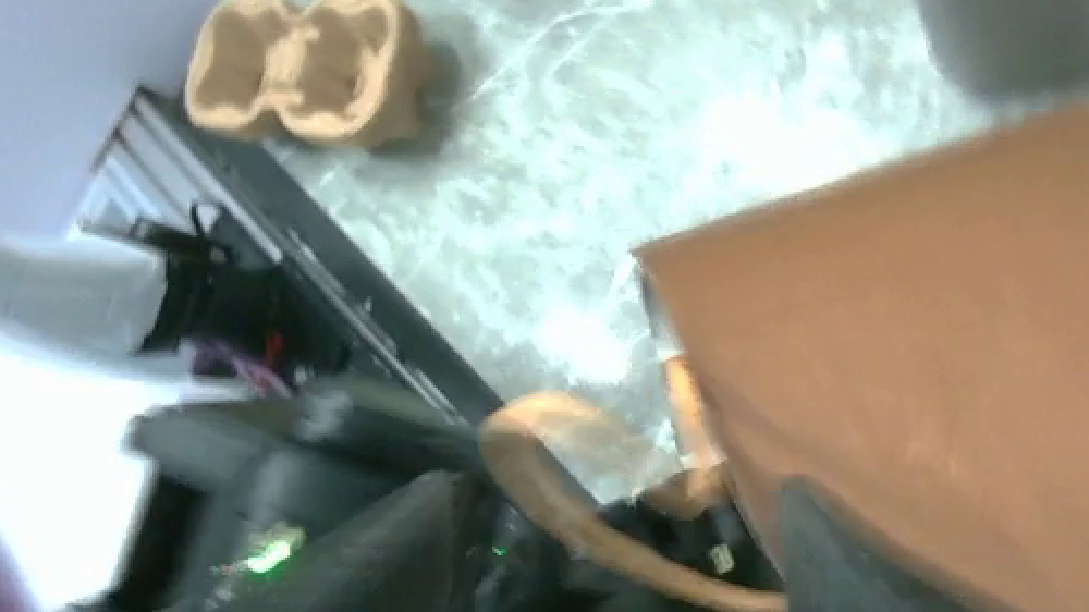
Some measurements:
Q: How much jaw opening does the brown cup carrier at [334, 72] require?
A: My estimate is 9.9 centimetres.
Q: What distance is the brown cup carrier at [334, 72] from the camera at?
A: It's about 61.4 centimetres away.
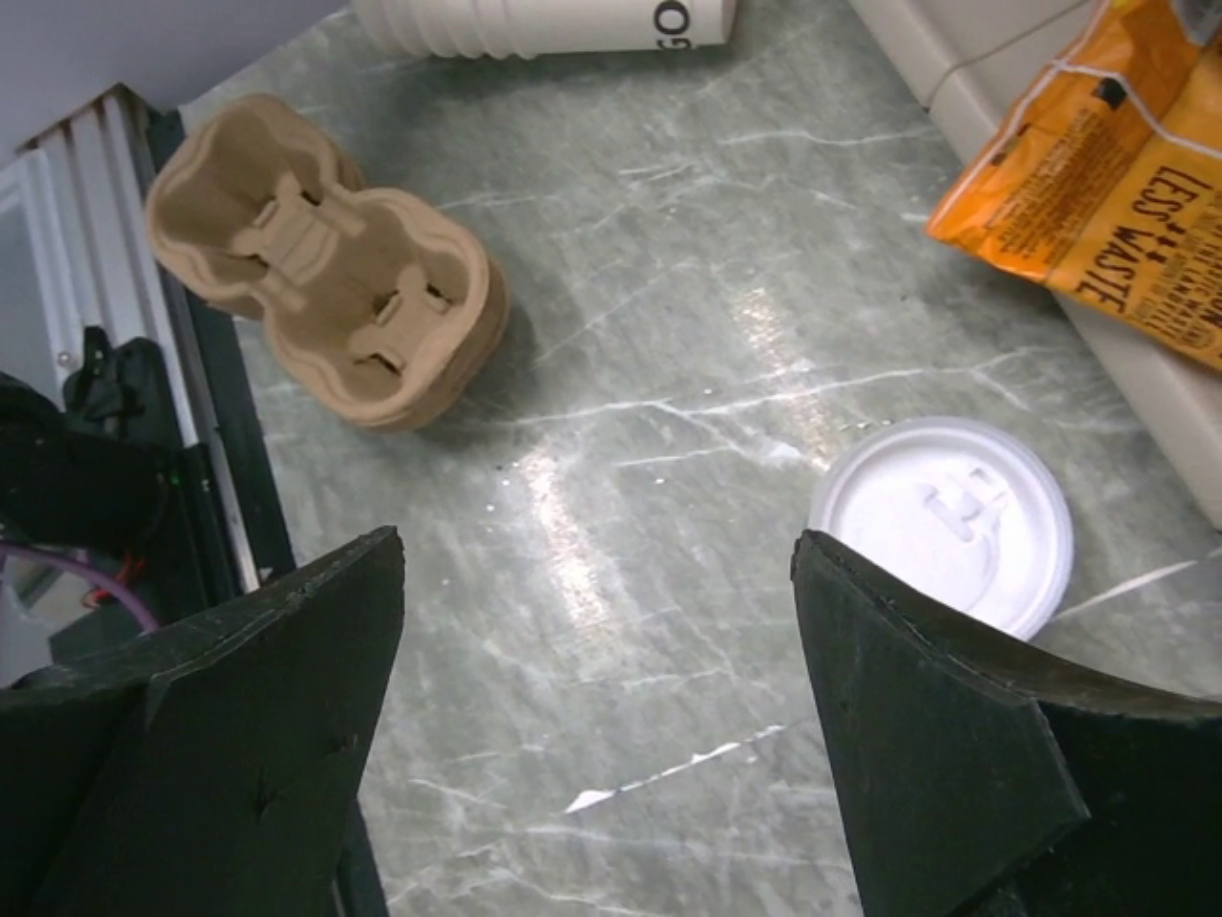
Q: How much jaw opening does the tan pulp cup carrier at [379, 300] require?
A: My estimate is 9.2 centimetres.
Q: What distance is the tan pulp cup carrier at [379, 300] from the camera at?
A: It's about 39.3 centimetres away.
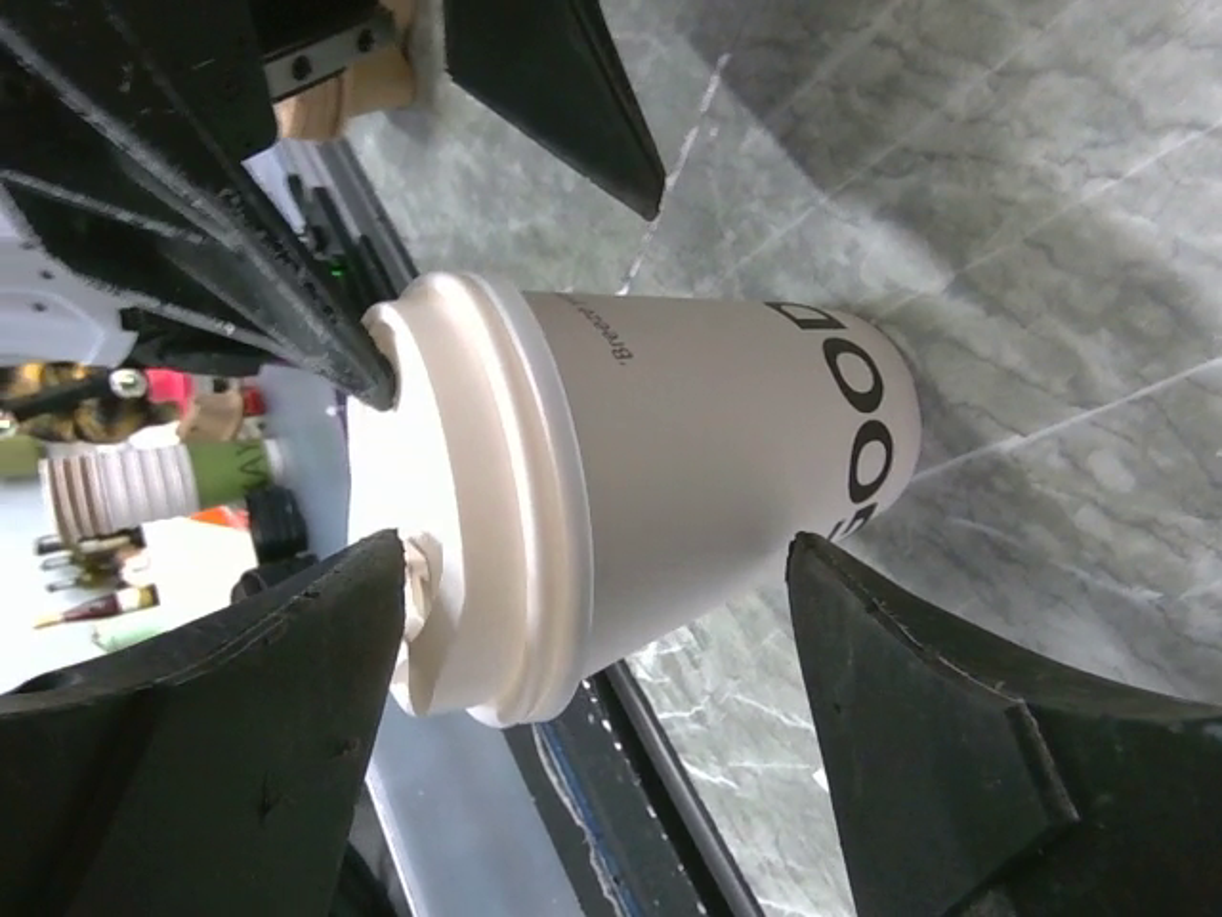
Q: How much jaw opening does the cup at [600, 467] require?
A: My estimate is 7.0 centimetres.
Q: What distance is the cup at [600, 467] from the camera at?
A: It's about 11.8 centimetres away.
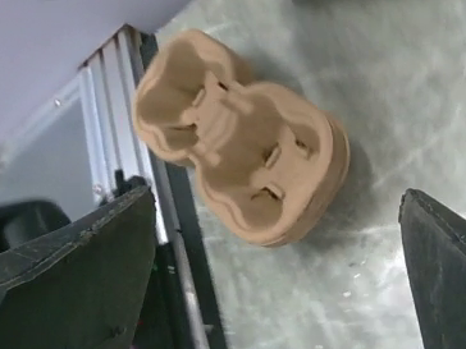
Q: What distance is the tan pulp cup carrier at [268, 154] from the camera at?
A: It's about 40.2 centimetres away.
